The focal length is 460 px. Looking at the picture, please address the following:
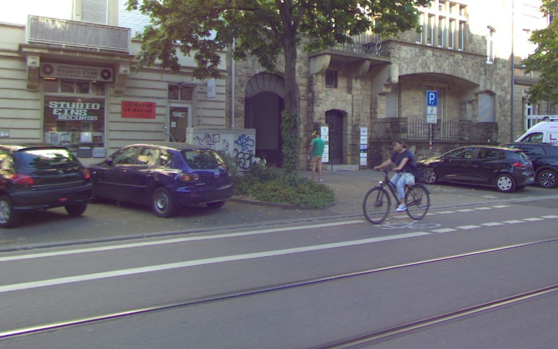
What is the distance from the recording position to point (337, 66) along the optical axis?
2111cm

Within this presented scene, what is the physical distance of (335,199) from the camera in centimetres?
1181

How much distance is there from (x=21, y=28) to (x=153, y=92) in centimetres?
456

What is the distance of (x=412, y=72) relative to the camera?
23547 mm

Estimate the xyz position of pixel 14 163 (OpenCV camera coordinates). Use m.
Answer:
(-4.64, -0.19, 8.13)

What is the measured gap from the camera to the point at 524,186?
15.7m

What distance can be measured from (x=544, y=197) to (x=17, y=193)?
1257cm

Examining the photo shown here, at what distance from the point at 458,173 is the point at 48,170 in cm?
1286

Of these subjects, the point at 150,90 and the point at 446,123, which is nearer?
the point at 150,90

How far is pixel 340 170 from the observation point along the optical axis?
18594 mm

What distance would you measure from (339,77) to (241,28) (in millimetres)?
8390

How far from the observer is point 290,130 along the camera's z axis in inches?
466

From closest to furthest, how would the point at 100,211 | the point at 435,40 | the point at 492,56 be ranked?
the point at 100,211, the point at 435,40, the point at 492,56

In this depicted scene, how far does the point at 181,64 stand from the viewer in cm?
1716

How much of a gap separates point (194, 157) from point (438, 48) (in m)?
17.1

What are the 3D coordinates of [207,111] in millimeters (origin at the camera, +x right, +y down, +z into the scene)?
(-2781, -2359, 17938)

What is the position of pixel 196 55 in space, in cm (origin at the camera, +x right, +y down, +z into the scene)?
(-277, -385, 1537)

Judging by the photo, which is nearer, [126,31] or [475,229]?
[475,229]

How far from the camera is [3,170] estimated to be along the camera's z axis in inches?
314

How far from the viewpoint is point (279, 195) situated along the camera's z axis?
439 inches

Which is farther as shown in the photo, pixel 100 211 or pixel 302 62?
pixel 302 62

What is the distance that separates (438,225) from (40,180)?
23.4 ft

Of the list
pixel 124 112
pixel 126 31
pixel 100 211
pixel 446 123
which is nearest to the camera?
pixel 100 211
